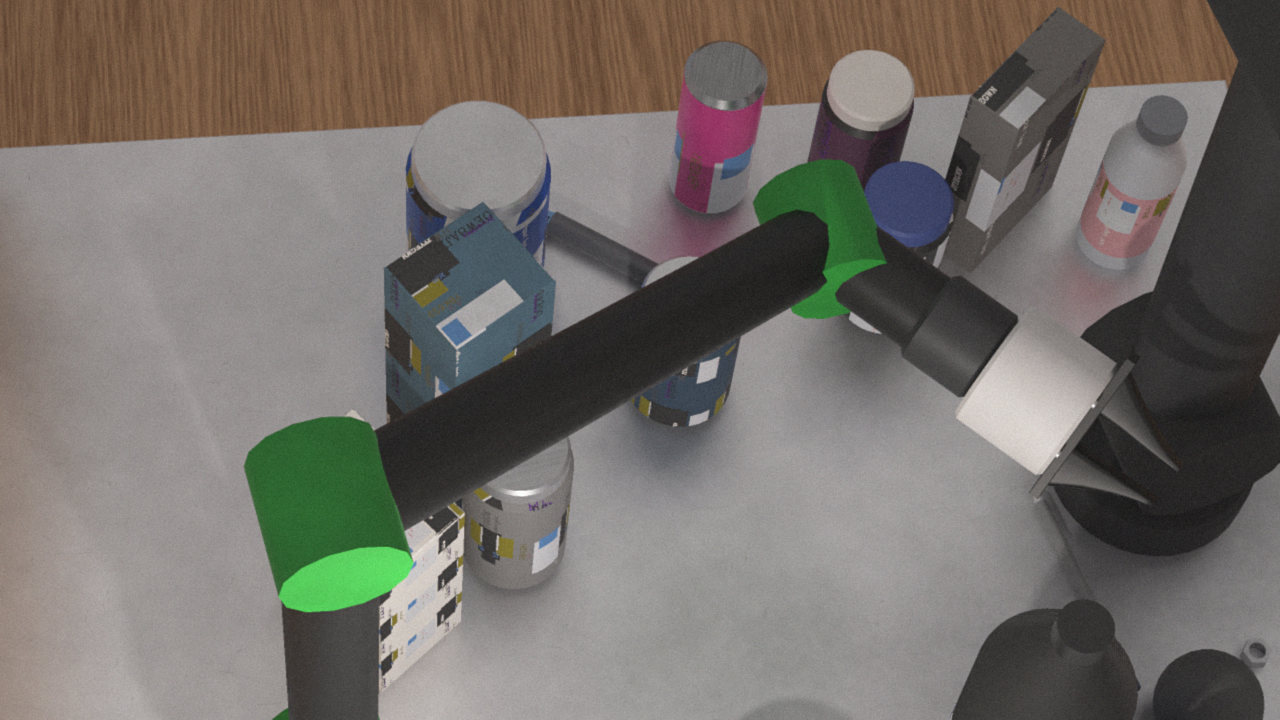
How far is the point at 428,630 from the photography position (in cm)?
174.2

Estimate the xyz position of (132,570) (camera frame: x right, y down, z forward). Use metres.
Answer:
(-0.313, 0.130, 1.782)

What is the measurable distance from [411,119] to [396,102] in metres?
0.03

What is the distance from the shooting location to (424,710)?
1.75 metres

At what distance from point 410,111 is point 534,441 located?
5.454ft

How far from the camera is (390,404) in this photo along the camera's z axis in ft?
5.91

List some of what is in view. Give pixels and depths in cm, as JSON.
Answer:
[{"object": "box", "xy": [1017, 134], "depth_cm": 177.4}, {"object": "can", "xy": [717, 126], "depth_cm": 183.5}]

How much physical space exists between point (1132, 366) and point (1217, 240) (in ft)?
0.27

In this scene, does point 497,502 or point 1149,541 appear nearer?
point 497,502

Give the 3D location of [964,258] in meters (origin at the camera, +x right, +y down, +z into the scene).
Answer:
(0.215, -0.067, 1.915)

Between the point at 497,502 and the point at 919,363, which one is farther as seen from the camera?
the point at 497,502

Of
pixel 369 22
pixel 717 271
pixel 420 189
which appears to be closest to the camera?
pixel 717 271

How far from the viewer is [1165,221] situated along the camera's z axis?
1955 millimetres

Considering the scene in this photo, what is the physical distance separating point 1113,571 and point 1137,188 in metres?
0.24

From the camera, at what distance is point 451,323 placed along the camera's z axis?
1644 mm

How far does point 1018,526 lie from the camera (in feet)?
6.03

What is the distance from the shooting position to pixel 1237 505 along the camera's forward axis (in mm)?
1819

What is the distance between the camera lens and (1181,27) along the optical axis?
3.11 m
